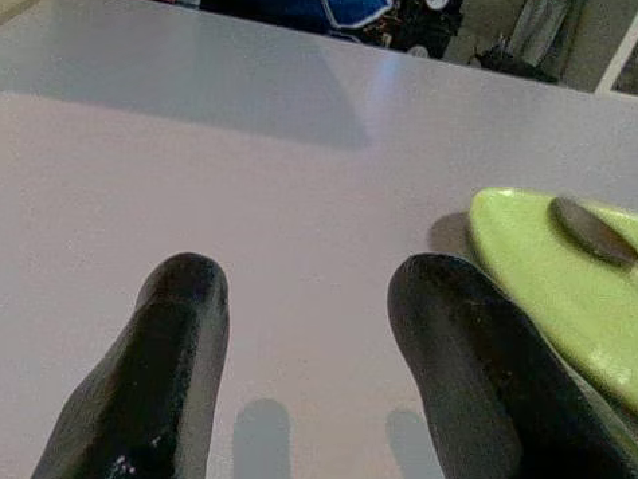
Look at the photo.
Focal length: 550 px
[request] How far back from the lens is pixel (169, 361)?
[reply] 7 cm
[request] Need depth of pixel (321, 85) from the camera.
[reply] 50 cm
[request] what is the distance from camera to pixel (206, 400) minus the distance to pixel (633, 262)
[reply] -23 cm
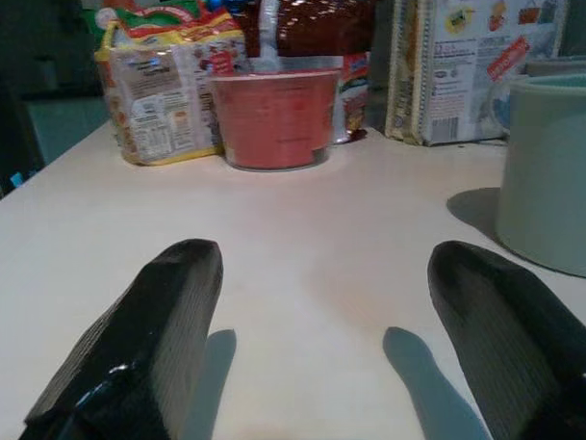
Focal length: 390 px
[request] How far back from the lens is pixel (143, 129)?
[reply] 38 cm
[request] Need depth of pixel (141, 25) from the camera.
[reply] 44 cm
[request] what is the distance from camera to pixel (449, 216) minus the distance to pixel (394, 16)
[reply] -16 cm
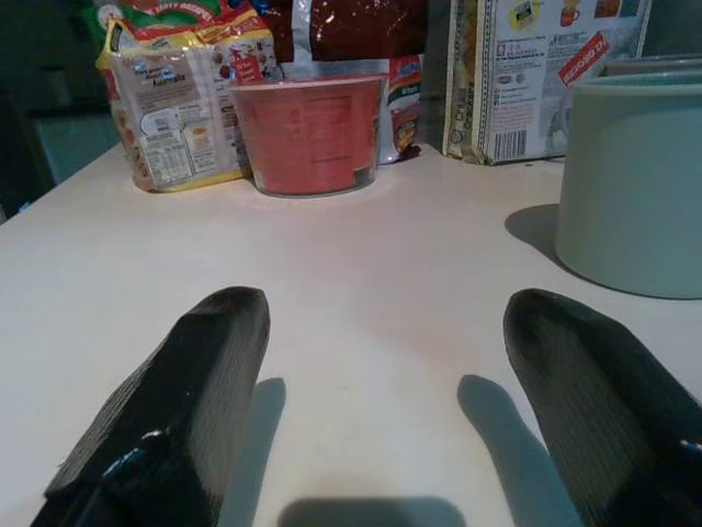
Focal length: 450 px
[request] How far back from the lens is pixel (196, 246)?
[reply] 26 cm
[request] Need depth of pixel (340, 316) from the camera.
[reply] 18 cm
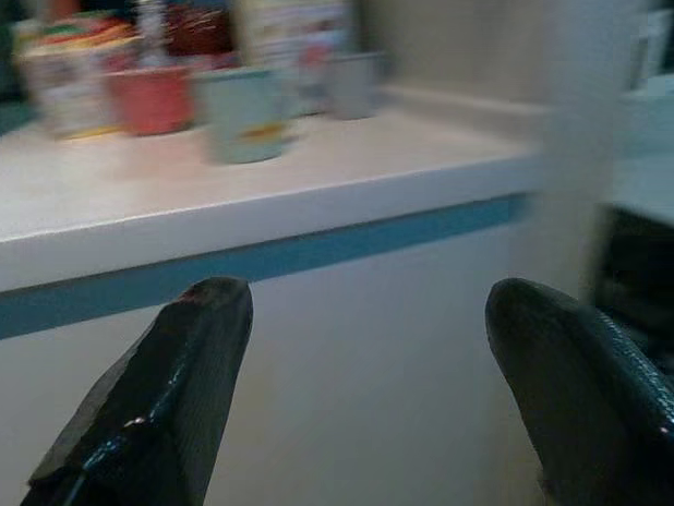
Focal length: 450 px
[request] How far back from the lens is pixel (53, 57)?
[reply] 60 cm
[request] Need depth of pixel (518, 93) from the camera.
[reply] 41 cm
